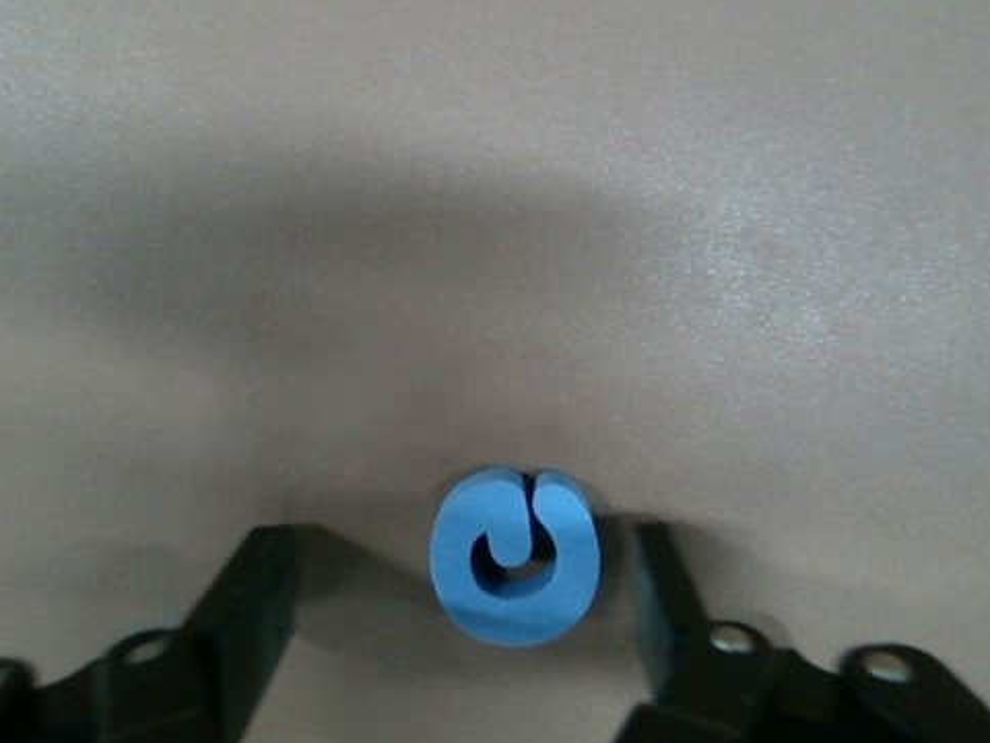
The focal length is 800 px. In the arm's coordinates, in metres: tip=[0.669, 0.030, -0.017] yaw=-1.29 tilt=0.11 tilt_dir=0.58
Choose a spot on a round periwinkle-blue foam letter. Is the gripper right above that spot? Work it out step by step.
Round periwinkle-blue foam letter: pixel (512, 556)
Spot straight below the gripper: (461, 554)
Offset right in the image ≈ 0.012 m
Offset up in the image ≈ 0.008 m
Image right, in the arm's axes = (cos(yaw), sin(yaw)) = (cos(-1.29), sin(-1.29)) = (0.277, -0.961)
Image up, in the arm's axes = (-sin(yaw), cos(yaw)) = (0.961, 0.277)
Move = offset right × image right + offset up × image up = 0.012 × (0.277, -0.961) + 0.008 × (0.961, 0.277) = (0.011, -0.009) m
Target = tip + move = (0.669, 0.030) + (0.011, -0.009) = (0.680, 0.021) m
Distance to move = √(0.011² + (-0.009)²) = 0.014 m
Lined up (within 0.02 m)? 0.014 < 0.02, so yes
